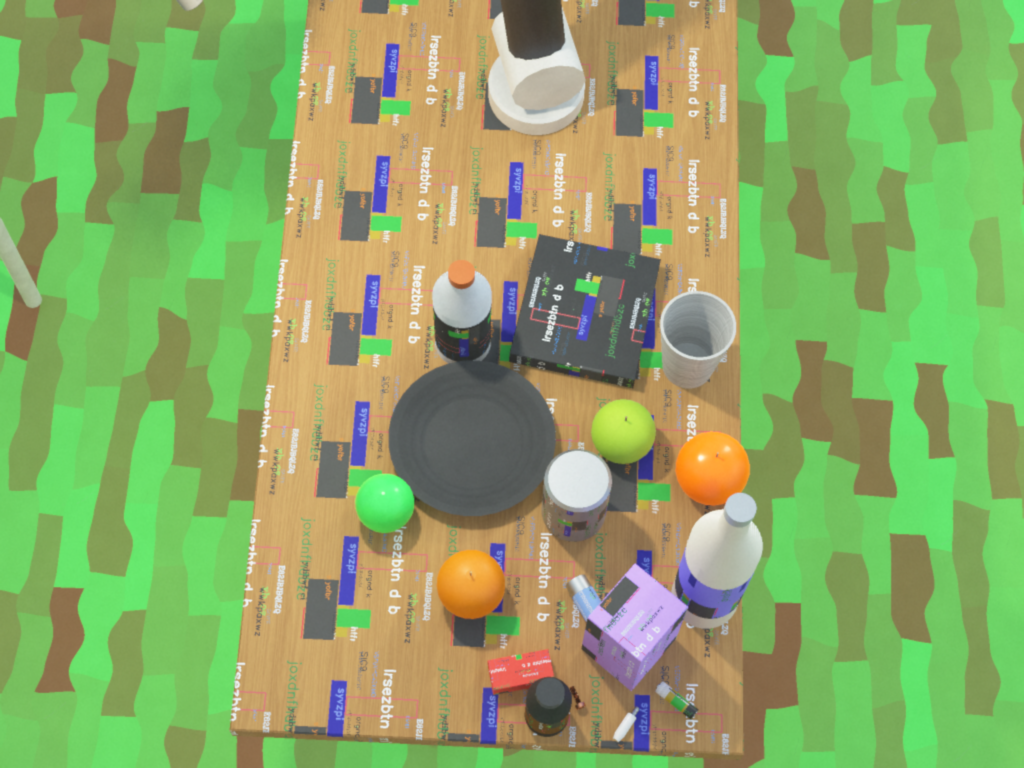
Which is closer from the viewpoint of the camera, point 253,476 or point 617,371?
point 617,371

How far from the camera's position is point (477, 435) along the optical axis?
81.58 inches

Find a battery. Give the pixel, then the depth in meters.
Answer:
(583, 595), 1.975 meters

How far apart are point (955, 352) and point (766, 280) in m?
0.34

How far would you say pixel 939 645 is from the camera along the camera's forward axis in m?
2.75

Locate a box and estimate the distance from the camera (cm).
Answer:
[519, 671], 194.3 cm

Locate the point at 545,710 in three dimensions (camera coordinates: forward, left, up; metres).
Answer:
(1.859, -0.035, -0.343)

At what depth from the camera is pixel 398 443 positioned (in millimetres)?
2052

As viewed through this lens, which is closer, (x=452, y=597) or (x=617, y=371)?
(x=452, y=597)

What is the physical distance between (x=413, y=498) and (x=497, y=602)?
15.5cm

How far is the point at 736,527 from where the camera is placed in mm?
1740

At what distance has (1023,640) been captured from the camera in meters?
2.76

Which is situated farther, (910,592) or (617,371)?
(910,592)

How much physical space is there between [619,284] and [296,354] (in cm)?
39.6

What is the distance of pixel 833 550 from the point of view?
110.67 inches

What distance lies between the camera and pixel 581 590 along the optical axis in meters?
1.98

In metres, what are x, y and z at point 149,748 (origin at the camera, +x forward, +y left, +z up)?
(2.668, 0.546, -0.549)

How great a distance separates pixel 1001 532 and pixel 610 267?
1.03m

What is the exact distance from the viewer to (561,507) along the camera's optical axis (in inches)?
76.00
